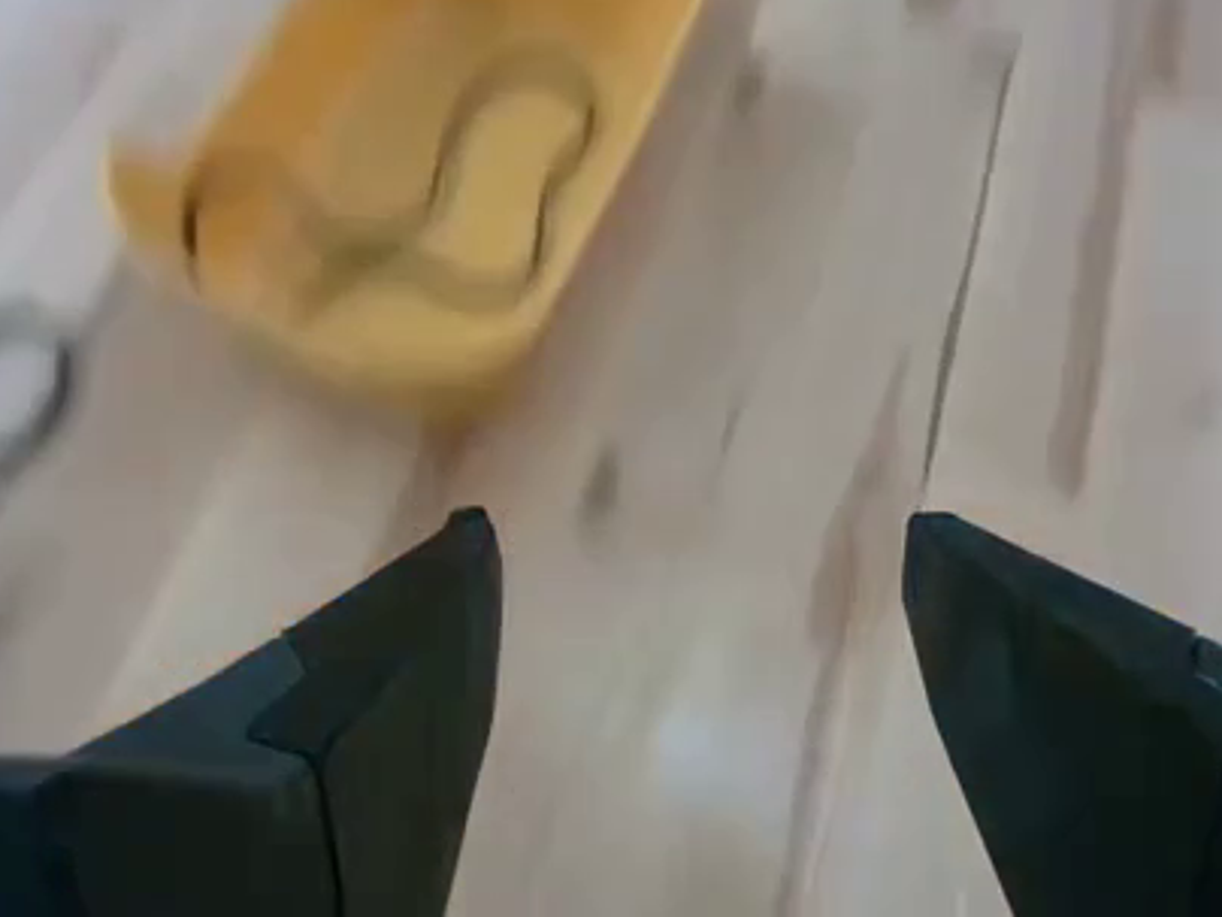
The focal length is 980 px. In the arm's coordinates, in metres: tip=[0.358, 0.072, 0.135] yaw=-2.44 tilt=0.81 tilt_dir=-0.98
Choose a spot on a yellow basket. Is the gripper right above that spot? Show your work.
Yellow basket: at (379, 210)
Where the gripper would land: (597, 716)
Gap right in the image ≈ -0.065 m
Gap up in the image ≈ 0.134 m
Image right, in the arm's axes = (cos(yaw), sin(yaw)) = (cos(-2.44), sin(-2.44)) = (-0.764, -0.645)
Image up, in the arm's axes = (-sin(yaw), cos(yaw)) = (0.645, -0.764)
Move = gap right * image right + gap up * image up = -0.065 * (-0.764, -0.645) + 0.134 * (0.645, -0.764) = (0.136, -0.060) m
Goal = tip + move = (0.358, 0.072) + (0.136, -0.060) = (0.494, 0.012) m
Length of the move = sqrt(0.136^2 + (-0.060)^2) = 0.149 m
Lined up (within 0.02 m)? 0.149 >= 0.02, so no
